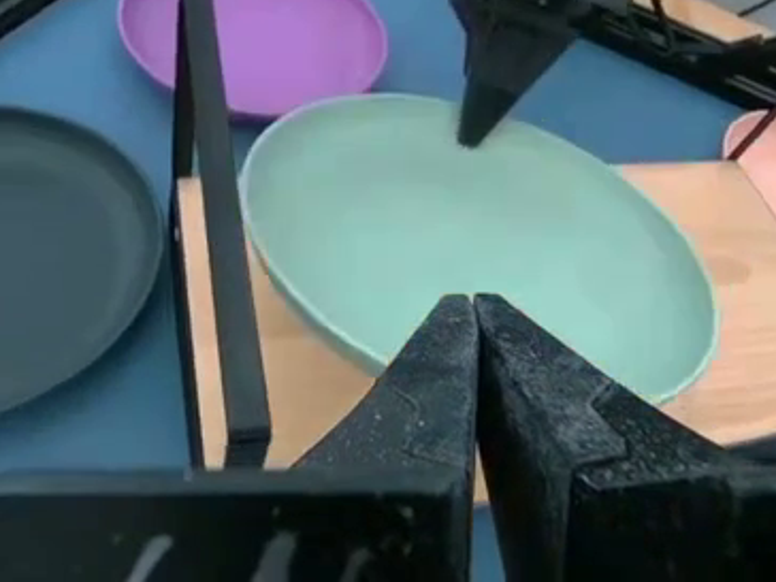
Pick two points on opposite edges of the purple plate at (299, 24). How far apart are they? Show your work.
Actual size: about 19.5 cm
Edges: (120, 33), (384, 33)
Apparent size = 384 - 120 = 264 px
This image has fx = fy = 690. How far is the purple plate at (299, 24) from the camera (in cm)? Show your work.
Depth = focal length * actual size / apparent size = 690 * 19.5 / 264 = 51.0 cm
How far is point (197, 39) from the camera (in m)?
0.266
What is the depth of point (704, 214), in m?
0.492
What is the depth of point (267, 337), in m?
0.332
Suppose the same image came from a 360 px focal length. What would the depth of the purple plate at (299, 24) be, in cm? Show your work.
Depth = focal length * actual size / apparent size = 360 * 19.5 / 264 = 26.6 cm
